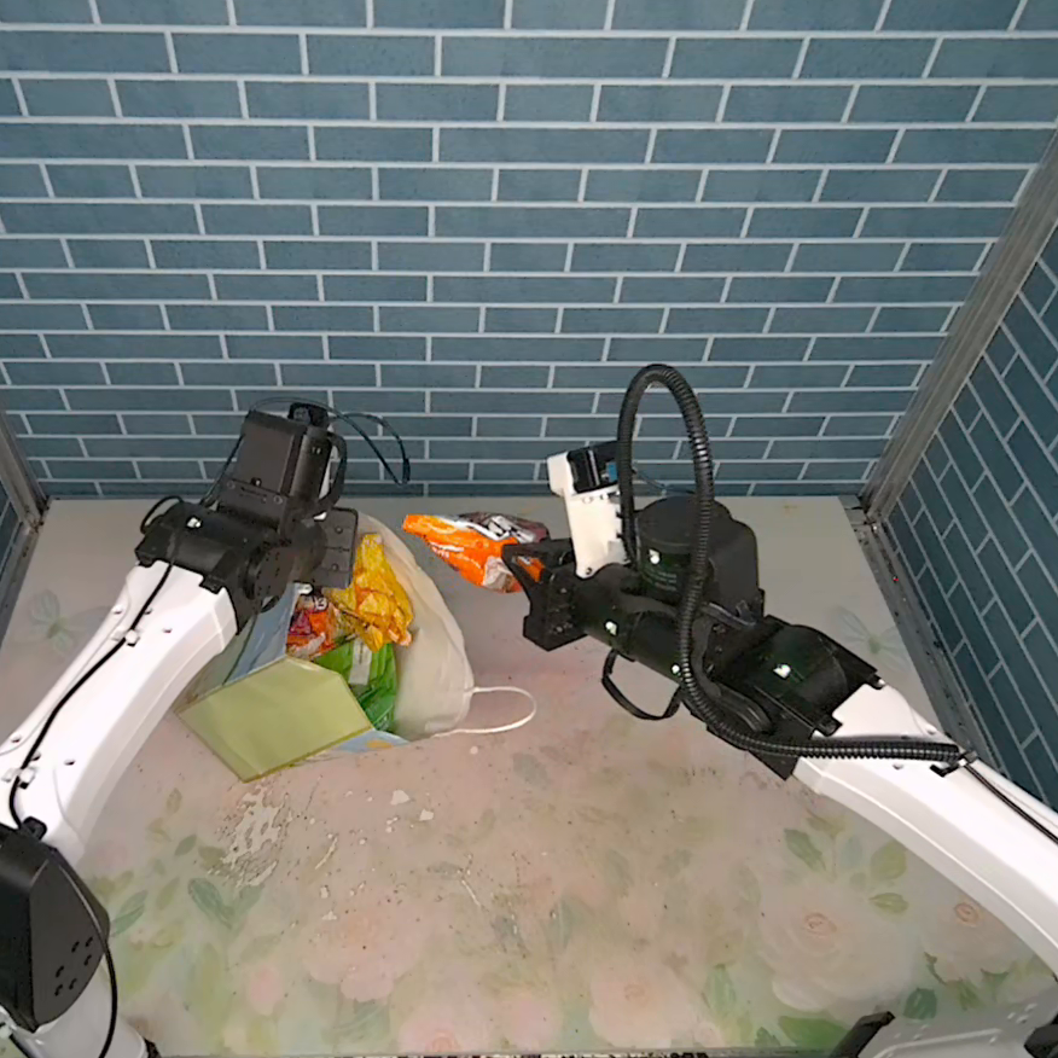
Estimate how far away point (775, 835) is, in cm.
93.2
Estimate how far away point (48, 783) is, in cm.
45.9
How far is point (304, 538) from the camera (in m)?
0.685
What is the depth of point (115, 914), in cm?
87.7
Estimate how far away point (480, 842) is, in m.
0.928
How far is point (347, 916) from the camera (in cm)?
87.5
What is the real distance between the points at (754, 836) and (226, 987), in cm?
55.3
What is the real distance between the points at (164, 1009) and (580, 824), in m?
0.445
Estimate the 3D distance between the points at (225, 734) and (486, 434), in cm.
53.8
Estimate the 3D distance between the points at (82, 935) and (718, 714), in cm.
38.5
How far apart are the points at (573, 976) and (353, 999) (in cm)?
20.8
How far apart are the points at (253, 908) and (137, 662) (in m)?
0.463
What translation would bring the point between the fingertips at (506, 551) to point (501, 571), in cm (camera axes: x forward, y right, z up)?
0.3, -0.4, -1.7
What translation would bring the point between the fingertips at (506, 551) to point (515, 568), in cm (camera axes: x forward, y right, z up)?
-1.2, 0.6, -1.4
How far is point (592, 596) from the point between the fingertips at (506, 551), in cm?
11.7
